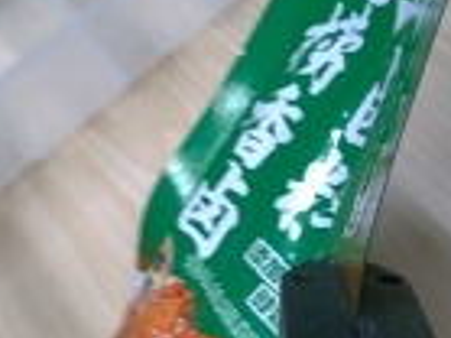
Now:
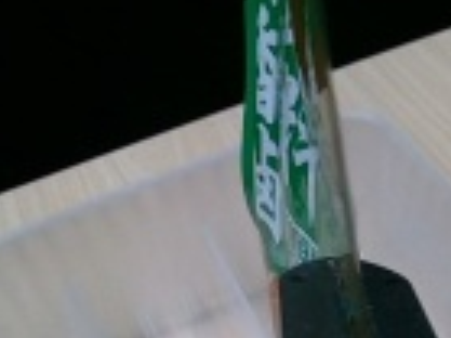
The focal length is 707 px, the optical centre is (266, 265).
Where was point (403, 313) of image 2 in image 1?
on the gripper
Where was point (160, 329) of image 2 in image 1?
out of view
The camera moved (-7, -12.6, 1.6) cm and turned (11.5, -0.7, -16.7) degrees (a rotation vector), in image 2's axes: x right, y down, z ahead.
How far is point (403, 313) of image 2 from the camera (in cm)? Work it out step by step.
Same point in image 1: it moves with the camera, so can't triangulate
Depth ≈ 9.2 cm
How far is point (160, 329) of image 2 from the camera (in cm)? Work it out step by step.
Same point in image 1: out of view, so can't triangulate
Depth ≈ 38.7 cm
